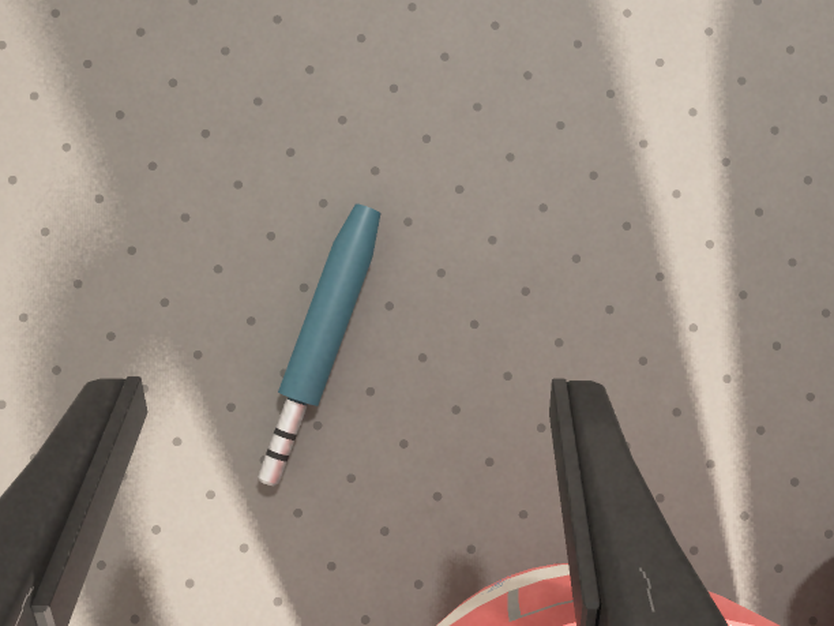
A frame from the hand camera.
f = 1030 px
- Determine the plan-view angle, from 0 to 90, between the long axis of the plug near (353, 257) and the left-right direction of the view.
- ~70 deg
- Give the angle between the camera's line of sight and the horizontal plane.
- ~86 deg
